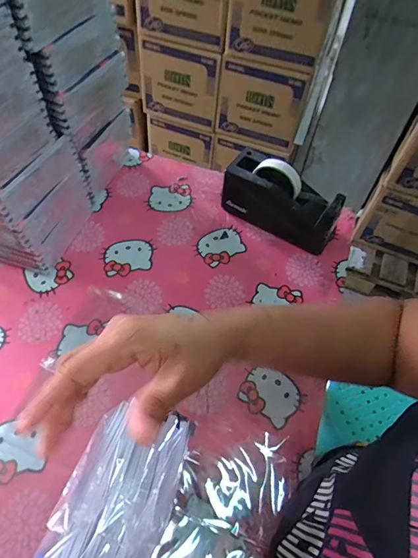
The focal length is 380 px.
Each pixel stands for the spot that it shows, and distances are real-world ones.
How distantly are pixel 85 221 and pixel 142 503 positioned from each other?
50.7cm

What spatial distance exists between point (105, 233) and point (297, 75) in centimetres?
92.4

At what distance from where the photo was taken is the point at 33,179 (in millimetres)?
532

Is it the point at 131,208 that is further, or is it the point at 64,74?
the point at 131,208

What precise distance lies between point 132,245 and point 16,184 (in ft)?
0.68

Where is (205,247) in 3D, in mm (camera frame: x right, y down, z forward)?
(-6, -56, 666)

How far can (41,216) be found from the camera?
569mm

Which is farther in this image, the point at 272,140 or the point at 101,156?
the point at 272,140

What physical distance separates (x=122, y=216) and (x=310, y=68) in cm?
91.7

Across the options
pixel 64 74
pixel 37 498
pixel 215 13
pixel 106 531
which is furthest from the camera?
pixel 215 13

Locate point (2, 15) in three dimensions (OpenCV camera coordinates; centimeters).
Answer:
(-21.2, -27.1, 39.4)

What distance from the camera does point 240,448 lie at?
1.628ft

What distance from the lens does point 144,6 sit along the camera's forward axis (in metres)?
1.27

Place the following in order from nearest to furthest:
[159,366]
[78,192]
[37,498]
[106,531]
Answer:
1. [159,366]
2. [106,531]
3. [37,498]
4. [78,192]

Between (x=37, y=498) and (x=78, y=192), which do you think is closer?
(x=37, y=498)

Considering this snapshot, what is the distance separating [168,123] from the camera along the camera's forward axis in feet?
5.13

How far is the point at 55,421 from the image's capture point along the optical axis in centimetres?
22.7

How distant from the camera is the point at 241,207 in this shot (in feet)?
2.24

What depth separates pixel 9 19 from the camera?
0.40 metres

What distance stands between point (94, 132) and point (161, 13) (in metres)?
0.88

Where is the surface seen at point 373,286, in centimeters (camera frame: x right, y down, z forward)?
(66.4, 3.1, 154.6)

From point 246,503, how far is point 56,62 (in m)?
0.60

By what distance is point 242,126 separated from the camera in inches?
57.31
